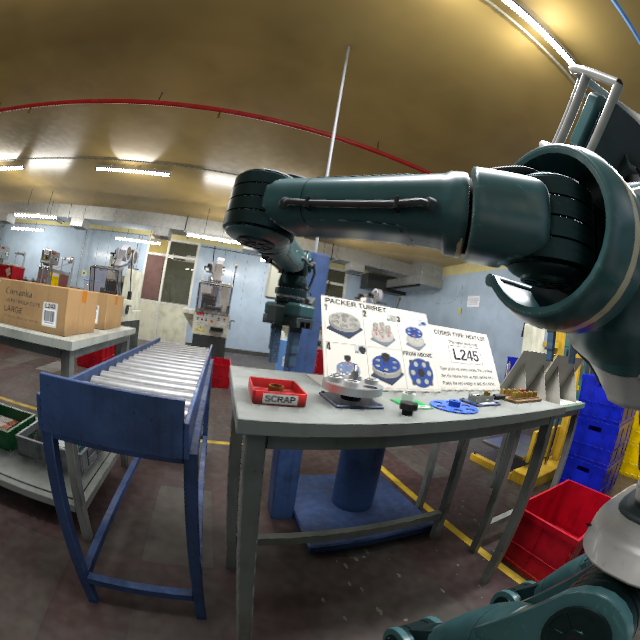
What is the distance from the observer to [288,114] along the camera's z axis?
2.296 meters

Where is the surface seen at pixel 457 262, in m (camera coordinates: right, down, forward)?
(3.140, -1.313, 6.338)

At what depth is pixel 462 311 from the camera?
6.213m

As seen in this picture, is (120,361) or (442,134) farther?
(442,134)

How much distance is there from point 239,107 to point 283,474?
286.9 cm

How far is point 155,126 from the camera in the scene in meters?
2.439

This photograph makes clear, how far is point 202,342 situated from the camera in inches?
172.92

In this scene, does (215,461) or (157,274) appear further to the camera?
(157,274)

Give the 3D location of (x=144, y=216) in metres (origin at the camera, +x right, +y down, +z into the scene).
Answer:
(-3.626, -2.138, 5.273)

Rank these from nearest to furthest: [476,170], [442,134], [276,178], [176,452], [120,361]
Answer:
[476,170] → [276,178] → [176,452] → [120,361] → [442,134]

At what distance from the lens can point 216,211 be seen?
17.257 feet

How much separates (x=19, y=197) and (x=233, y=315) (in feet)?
20.788

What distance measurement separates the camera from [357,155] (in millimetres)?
2887

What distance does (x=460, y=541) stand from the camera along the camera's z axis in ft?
3.842

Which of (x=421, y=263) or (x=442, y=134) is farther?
(x=421, y=263)

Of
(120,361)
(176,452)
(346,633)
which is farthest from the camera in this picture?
(120,361)

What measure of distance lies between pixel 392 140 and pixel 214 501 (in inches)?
125.56

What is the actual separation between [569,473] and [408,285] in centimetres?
602.5

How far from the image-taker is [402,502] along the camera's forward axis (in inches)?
60.13

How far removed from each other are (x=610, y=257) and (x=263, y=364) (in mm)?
6528

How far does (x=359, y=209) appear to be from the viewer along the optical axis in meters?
0.255

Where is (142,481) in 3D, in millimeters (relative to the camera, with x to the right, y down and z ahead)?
(-1009, 918, 1343)

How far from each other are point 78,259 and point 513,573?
366.77 inches
